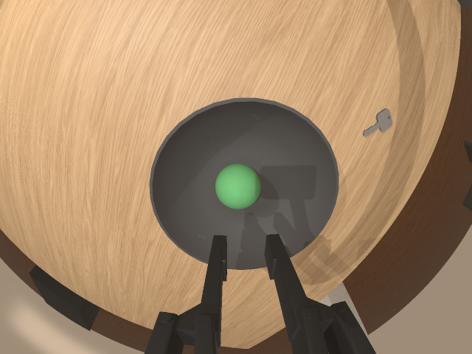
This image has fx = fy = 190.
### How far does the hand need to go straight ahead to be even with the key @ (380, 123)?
about 85 millimeters

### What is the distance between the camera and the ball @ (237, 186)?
about 158 millimeters

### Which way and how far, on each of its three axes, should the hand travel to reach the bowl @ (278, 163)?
right by 40 millimeters, up by 33 millimeters, forward by 89 millimeters

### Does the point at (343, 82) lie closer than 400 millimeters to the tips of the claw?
yes

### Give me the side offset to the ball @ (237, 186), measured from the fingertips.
left by 4 millimeters

